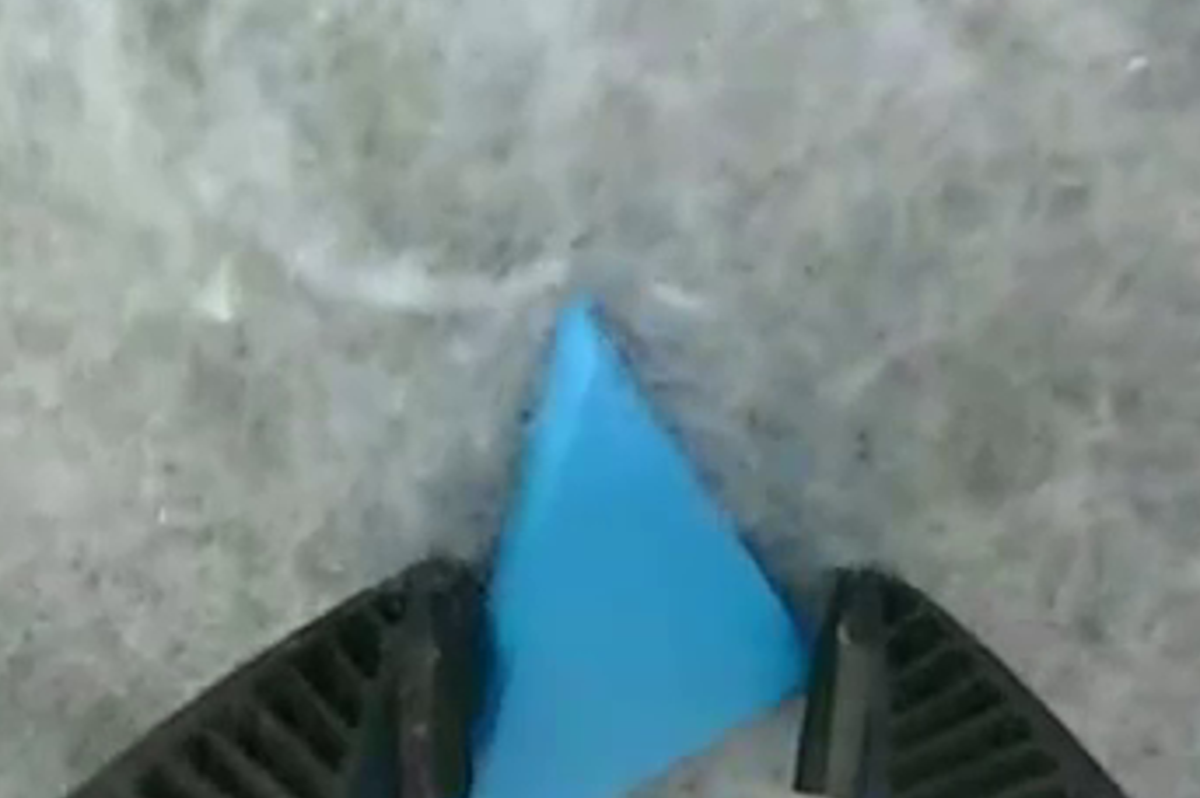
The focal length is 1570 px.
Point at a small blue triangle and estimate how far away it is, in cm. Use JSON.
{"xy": [610, 540], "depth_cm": 10.9}
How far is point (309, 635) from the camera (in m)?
0.110
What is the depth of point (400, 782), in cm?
11.0
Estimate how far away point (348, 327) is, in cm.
11.0
